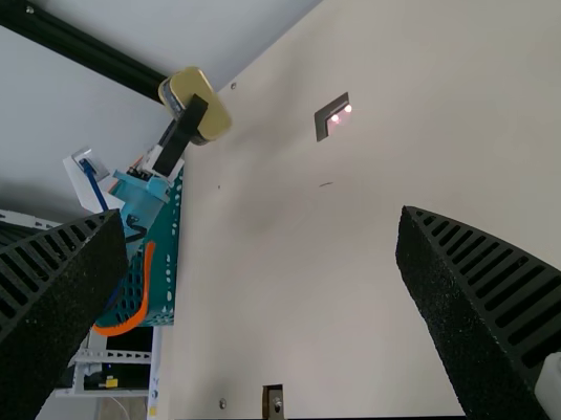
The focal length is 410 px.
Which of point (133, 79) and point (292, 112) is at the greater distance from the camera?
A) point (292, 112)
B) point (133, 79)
B
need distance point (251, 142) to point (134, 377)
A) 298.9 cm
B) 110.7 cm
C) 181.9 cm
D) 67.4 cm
B
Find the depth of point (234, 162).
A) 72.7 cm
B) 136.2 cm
A
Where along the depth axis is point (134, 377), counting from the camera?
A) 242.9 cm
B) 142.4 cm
B
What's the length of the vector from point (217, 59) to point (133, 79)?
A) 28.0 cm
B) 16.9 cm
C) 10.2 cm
B
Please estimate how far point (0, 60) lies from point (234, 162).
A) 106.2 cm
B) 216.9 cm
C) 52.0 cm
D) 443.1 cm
C
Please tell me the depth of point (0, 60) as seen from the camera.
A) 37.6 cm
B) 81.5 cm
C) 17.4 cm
B
